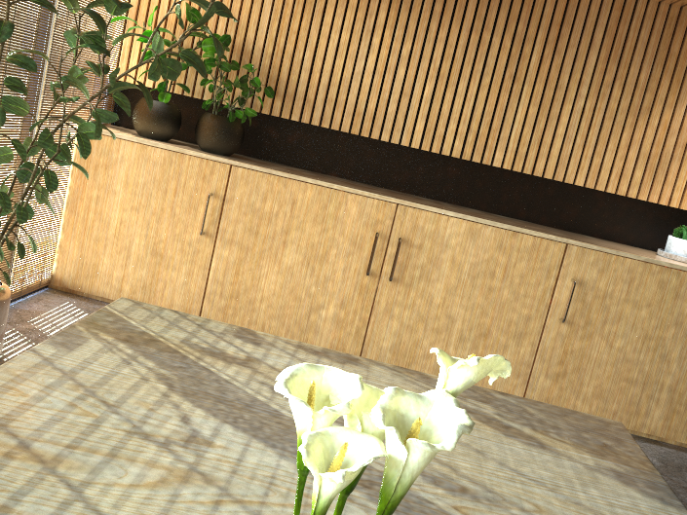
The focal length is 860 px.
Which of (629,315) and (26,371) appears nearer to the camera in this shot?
(26,371)

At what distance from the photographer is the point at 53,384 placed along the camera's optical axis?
2116 millimetres

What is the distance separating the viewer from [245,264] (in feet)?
20.8

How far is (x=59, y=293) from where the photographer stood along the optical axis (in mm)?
6420

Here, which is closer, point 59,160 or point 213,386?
point 213,386

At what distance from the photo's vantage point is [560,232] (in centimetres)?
664

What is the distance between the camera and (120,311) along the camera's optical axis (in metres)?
2.91

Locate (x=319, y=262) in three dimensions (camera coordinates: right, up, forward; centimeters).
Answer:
(-18, -4, 631)

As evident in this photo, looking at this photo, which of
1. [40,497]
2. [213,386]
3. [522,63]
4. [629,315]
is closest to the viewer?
[40,497]

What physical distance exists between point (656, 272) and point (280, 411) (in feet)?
14.8

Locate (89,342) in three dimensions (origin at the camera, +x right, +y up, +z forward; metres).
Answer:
(-0.75, -0.25, 2.50)

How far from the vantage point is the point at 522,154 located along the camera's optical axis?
22.0ft

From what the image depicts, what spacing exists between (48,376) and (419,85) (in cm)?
498

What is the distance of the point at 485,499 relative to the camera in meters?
2.06

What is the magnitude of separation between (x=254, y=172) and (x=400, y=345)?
164cm

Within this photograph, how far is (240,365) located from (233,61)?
172 inches

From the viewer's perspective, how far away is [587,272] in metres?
6.18

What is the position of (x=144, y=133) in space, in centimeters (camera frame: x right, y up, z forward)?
(-149, 93, 644)

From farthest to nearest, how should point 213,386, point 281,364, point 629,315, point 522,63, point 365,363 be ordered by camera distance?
point 522,63 > point 629,315 > point 365,363 > point 281,364 > point 213,386

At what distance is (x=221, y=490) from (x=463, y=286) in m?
4.63

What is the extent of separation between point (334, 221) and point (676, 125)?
2664 mm

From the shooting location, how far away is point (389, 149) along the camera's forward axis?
6.96 m

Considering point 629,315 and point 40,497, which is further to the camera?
point 629,315
